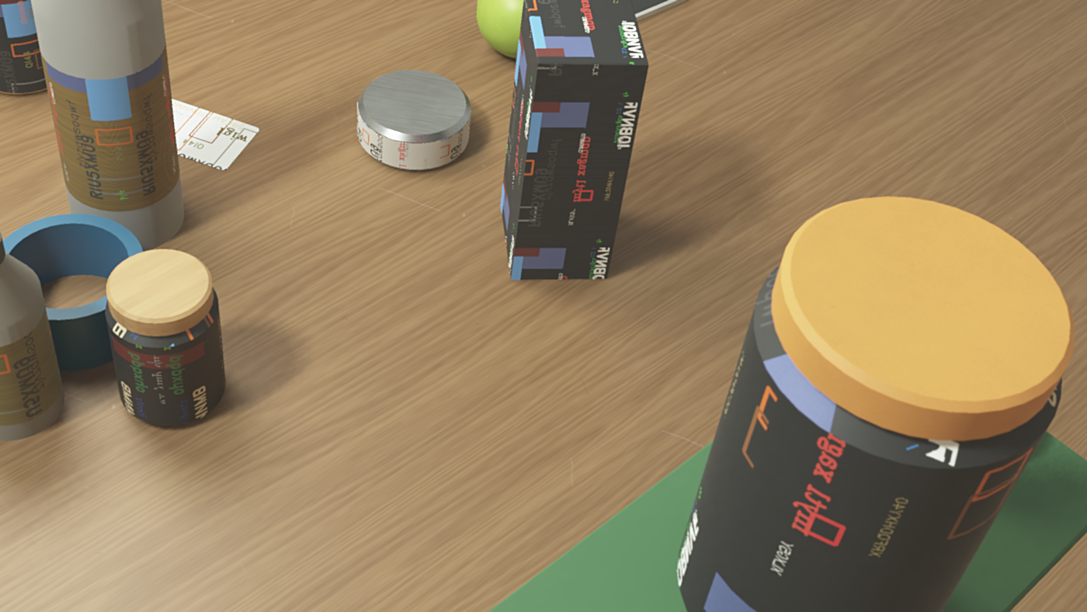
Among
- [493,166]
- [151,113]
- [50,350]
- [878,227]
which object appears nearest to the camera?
[878,227]

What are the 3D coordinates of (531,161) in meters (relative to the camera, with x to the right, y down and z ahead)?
(-0.008, -0.093, 0.918)

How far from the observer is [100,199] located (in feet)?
3.083

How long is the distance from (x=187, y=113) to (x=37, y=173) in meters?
0.122

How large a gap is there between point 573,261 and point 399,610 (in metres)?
0.292

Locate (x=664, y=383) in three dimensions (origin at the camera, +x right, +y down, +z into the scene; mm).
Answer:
(80, 51, 947)

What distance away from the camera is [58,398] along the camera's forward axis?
0.871 m

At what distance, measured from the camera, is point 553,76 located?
0.869 metres

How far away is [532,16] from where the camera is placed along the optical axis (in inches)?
35.14

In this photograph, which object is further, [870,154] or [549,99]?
[870,154]

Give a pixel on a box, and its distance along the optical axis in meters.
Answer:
[571,136], 0.906 meters

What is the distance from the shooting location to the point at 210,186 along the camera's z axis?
1.031 meters

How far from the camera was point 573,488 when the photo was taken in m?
0.880

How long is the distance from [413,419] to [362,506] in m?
0.074

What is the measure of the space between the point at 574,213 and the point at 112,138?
0.302 meters

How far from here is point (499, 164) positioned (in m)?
1.081

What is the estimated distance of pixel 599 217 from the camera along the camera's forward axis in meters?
0.962

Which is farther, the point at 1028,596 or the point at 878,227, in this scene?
the point at 1028,596

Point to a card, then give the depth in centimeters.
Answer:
[210,136], 106.7 centimeters
